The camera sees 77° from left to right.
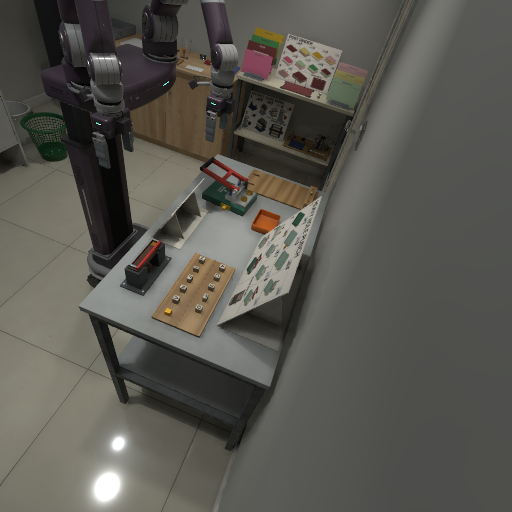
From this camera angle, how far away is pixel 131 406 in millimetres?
1478

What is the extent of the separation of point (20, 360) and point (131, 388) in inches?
21.31

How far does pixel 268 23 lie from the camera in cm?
242.5

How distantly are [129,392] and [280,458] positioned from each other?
1258mm

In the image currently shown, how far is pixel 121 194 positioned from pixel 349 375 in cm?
154.1

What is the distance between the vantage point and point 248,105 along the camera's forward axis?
2691mm

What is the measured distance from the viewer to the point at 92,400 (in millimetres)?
1464

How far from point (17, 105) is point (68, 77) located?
2.283 m

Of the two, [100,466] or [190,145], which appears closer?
[100,466]

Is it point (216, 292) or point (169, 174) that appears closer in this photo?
point (216, 292)

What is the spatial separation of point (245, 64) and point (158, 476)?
8.379 ft

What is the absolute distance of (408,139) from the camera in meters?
0.453

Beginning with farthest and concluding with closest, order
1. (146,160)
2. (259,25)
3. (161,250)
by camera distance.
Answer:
(146,160)
(259,25)
(161,250)

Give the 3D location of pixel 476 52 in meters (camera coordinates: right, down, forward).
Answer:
(0.215, -0.198, 0.312)

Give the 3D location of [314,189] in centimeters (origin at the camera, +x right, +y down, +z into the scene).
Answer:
(26.7, -30.3, 146.0)

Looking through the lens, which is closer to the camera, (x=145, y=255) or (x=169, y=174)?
(x=145, y=255)

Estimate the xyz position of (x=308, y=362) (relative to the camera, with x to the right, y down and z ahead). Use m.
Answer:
(0.091, 0.185, 0.555)

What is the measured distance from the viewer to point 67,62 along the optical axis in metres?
0.884

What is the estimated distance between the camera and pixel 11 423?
1.350 metres

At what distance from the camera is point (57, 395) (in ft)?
4.762

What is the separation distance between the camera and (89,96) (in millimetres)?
814

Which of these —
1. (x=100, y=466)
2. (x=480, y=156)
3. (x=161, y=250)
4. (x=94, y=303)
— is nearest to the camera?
(x=480, y=156)

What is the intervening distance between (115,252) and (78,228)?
1.965 feet
